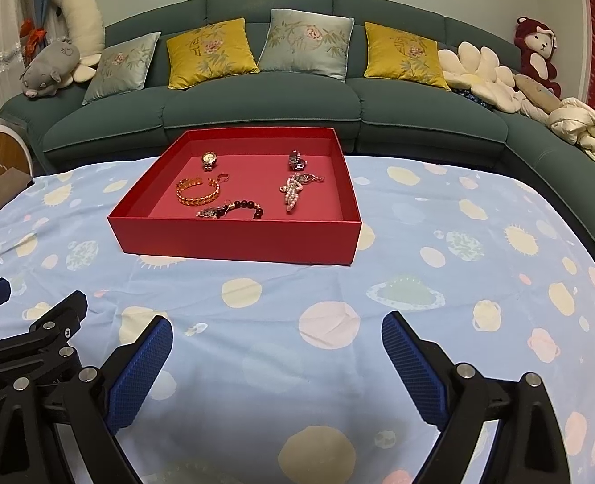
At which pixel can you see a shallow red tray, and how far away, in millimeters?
(229, 243), 238 millimeters

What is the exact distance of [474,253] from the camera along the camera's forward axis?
0.268 m

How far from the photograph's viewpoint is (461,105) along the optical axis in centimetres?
86.8

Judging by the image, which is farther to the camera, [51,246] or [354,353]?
[51,246]

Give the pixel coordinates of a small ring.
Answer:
[223, 178]

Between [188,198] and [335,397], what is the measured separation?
10.68 inches

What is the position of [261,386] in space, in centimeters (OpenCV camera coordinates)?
(-2.3, 9.8, 16.8)

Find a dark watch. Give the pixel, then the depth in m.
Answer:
[296,160], 0.377 m

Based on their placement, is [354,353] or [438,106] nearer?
[354,353]

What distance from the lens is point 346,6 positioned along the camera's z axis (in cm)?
106.2

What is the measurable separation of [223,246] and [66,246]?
0.225 m

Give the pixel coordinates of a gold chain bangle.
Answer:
(198, 192)

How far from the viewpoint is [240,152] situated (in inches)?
16.50

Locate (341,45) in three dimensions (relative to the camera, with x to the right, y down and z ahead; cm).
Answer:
(22.4, -90.1, 102.0)

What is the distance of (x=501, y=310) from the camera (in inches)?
8.25

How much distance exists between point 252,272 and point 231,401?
0.117 metres

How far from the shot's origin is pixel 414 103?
2.770 ft

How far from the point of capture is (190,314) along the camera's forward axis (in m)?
0.207

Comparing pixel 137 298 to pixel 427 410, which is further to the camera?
pixel 137 298

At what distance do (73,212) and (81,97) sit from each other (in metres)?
1.318

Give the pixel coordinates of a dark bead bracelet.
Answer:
(237,208)

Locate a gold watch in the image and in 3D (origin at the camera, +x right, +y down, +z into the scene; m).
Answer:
(209,160), at (-0.129, -0.120, 0.379)

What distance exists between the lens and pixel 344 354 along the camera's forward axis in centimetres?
18.7
